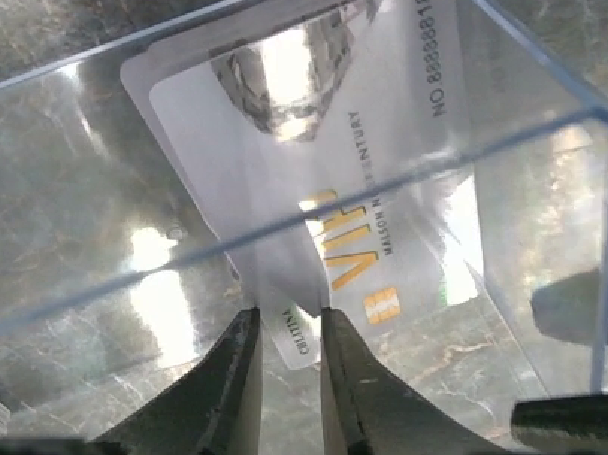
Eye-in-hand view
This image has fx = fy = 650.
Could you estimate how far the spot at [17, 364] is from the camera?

169 mm.

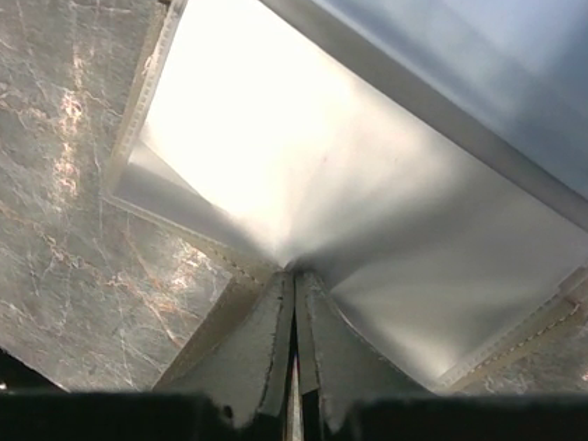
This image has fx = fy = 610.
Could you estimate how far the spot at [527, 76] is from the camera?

101 mm.

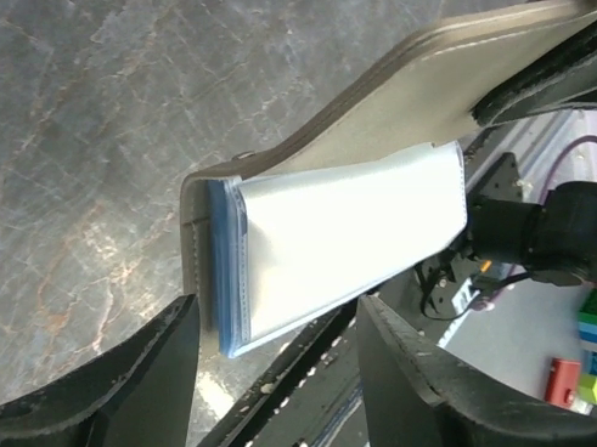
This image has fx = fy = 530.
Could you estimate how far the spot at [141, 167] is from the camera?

302 mm.

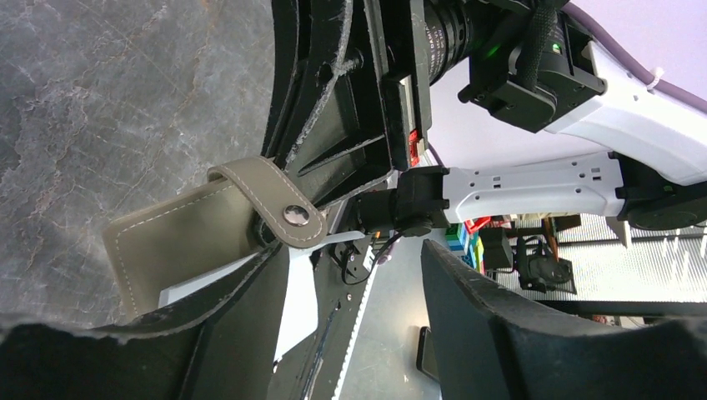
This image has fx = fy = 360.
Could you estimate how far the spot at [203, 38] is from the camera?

368 mm.

